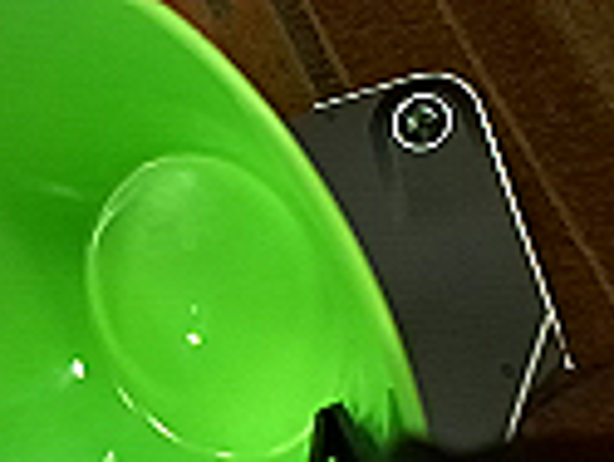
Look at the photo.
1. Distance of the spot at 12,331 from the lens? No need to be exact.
16 cm
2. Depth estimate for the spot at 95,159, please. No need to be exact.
16 cm
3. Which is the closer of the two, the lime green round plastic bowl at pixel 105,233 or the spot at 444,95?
the lime green round plastic bowl at pixel 105,233
